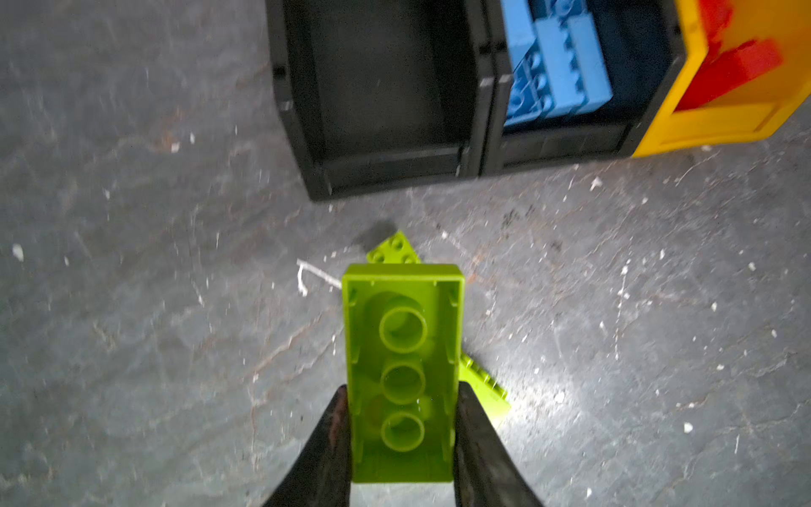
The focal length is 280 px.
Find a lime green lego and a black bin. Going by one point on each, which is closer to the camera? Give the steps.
Lime green lego: at (404, 301), depth ≈ 7.9 cm
Black bin: at (384, 67), depth ≈ 23.3 cm
Comparison: 7.9 < 23.3
Closer: lime green lego
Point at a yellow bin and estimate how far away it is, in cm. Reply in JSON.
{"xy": [671, 131], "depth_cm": 20.9}
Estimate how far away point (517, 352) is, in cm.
23.0
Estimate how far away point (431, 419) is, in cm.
8.7
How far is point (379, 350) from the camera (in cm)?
8.3
